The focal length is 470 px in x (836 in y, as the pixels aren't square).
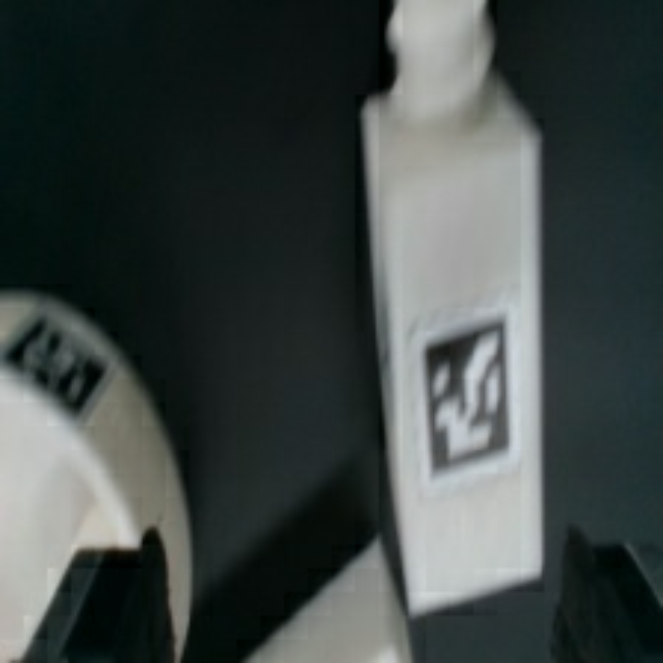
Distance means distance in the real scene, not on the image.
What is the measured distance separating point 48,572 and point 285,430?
3.00 inches

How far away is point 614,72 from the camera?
0.135 metres

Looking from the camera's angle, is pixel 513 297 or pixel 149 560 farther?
pixel 513 297

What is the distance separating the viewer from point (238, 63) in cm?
13.0

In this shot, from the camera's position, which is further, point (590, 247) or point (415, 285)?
point (590, 247)

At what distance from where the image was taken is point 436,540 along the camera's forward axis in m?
0.120

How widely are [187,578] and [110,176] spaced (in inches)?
2.89

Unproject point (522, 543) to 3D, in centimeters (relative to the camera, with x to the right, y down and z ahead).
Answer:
(4.8, 3.2, 12.1)

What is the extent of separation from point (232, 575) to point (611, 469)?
0.129 meters

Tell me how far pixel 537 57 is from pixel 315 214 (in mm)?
68

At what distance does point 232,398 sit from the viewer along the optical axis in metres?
0.147

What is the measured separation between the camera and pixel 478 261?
109 millimetres

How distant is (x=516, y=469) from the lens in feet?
0.386

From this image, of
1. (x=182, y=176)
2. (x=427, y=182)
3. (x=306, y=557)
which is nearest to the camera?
(x=427, y=182)

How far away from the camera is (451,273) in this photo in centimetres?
10.9

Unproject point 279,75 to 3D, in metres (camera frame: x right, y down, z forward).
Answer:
(-0.016, -0.039, 0.131)

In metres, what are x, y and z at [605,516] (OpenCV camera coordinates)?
(0.092, 0.037, 0.160)

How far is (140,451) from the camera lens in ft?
0.438

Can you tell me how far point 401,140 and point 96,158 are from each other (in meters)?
0.086

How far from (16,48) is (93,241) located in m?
0.034

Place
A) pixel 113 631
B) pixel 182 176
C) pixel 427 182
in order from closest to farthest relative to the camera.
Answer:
pixel 113 631, pixel 427 182, pixel 182 176

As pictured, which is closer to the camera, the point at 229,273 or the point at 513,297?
the point at 513,297

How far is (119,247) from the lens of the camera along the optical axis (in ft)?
0.449
